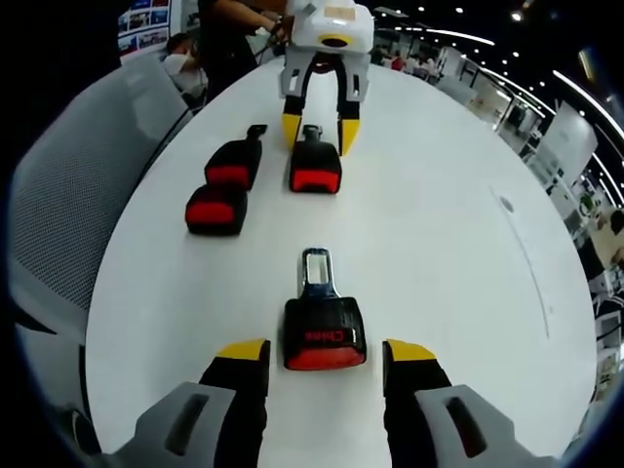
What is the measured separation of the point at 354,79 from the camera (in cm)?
18.1

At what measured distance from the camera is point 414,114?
42.9 centimetres

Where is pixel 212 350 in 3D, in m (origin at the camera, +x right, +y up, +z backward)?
(-0.078, -0.079, -0.122)

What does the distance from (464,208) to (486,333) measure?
0.175m

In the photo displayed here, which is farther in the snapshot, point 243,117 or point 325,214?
point 243,117

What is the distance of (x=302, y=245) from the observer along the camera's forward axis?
178 mm

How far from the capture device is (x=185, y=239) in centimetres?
16.6

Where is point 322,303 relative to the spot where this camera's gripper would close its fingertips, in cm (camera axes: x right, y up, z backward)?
(-0.2, 2.3, -0.1)

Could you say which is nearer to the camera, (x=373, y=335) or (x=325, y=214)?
(x=373, y=335)

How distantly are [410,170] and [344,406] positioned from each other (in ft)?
0.949

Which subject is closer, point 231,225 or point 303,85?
point 231,225

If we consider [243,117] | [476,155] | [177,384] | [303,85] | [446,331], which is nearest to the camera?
[177,384]

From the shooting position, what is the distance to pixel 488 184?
0.981 ft

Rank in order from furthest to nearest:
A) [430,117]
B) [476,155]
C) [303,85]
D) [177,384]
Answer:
[430,117], [476,155], [303,85], [177,384]

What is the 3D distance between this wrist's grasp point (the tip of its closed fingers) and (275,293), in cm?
5.1

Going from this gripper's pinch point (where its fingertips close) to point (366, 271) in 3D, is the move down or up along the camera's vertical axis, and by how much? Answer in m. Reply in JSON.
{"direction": "up", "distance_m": 0.037}

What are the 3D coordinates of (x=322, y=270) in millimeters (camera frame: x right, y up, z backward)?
(2, -22, -160)

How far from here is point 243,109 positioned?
0.330 metres

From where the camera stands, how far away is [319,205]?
20.5cm

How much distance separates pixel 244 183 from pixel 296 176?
53 mm

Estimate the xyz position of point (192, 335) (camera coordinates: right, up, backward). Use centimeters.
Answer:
(-9.6, -7.1, -12.4)

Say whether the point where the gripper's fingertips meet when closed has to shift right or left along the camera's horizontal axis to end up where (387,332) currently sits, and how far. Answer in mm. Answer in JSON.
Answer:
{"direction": "right", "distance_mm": 49}

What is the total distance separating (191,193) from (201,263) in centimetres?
9.4

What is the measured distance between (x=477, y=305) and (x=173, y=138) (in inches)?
19.78

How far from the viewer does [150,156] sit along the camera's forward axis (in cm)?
22.8

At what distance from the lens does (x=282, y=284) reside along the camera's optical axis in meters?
0.157

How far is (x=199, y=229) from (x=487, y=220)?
363mm
